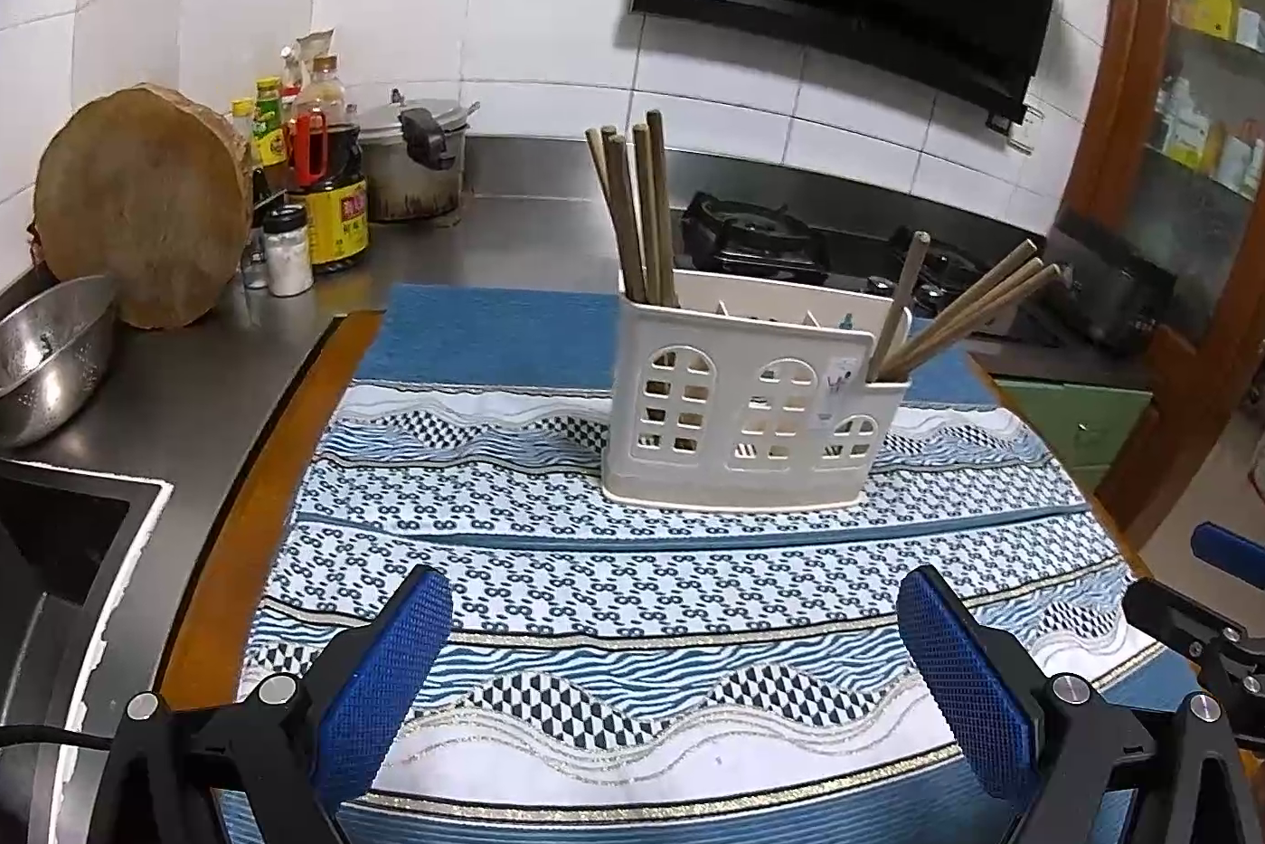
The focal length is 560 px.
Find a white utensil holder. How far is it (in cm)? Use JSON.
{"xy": [746, 402], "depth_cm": 32.7}
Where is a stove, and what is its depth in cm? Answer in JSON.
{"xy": [725, 234], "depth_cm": 84.4}
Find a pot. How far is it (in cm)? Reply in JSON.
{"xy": [414, 144], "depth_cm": 67.0}
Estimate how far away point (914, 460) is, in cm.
45.8
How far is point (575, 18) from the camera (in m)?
0.822
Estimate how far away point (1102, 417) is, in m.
0.916
